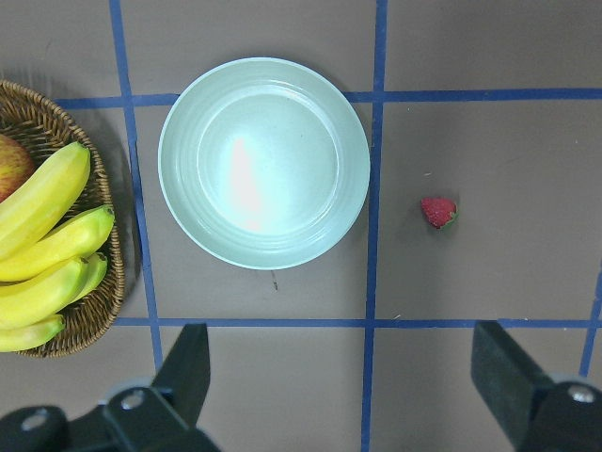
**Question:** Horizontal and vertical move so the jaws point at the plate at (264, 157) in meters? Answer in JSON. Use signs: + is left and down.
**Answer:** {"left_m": 0.060, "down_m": -0.047}

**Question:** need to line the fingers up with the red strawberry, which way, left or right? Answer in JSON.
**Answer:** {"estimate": "right"}

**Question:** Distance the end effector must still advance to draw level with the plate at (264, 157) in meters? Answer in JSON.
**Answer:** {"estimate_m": 0.282}

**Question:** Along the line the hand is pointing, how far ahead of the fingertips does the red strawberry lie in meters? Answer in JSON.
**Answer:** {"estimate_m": 0.264}

